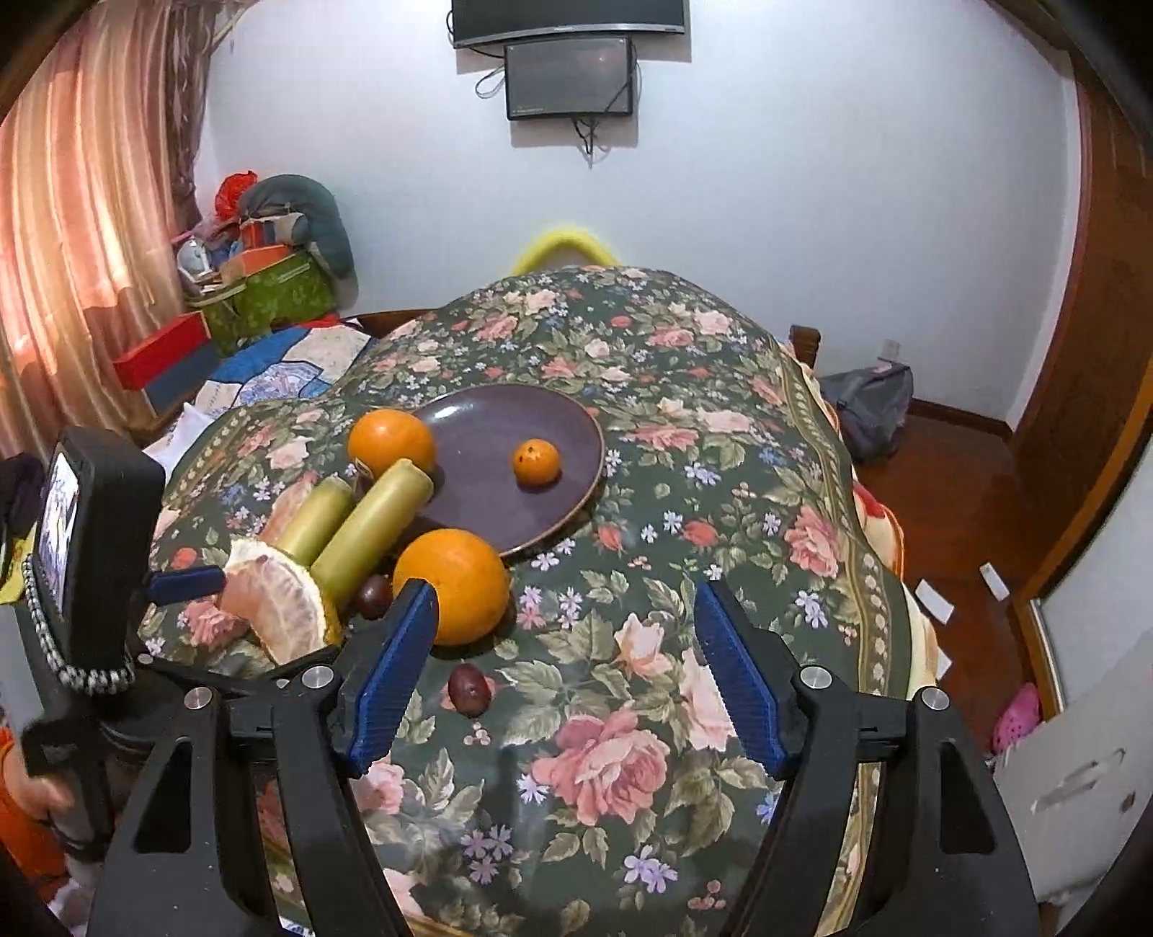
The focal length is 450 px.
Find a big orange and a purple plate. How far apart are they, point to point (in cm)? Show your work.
Big orange: at (466, 574), depth: about 21.1 cm
Purple plate: at (478, 427), depth: about 37.4 cm
Difference across the image: about 9.3 cm
Depth difference = 37.4 - 21.1 = 16.3 cm
Total distance = sqrt(difference across the image^2 + depth difference^2) = sqrt(9.3^2 + 16.3^2) = 18.8 cm
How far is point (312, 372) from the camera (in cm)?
89.9
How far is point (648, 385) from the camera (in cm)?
47.4
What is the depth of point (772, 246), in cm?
122.1
